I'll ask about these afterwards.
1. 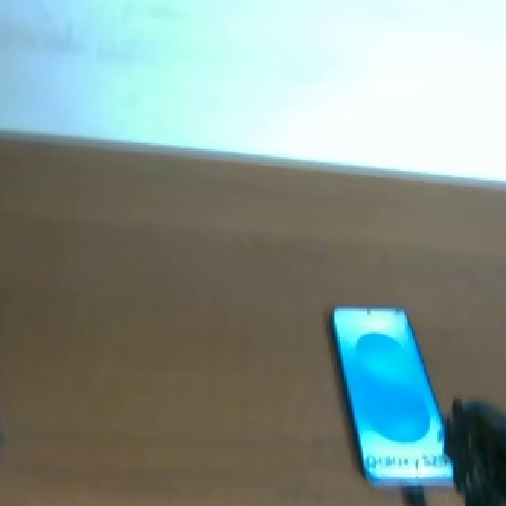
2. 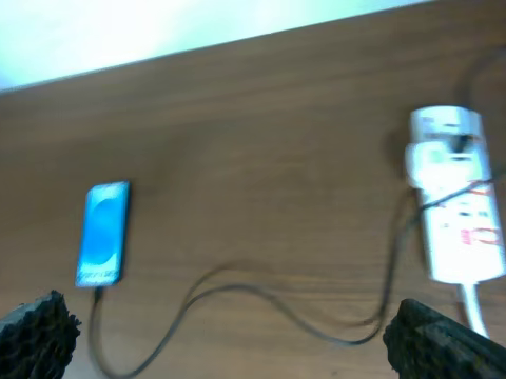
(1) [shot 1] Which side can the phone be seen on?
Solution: Right.
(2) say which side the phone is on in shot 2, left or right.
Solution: Left.
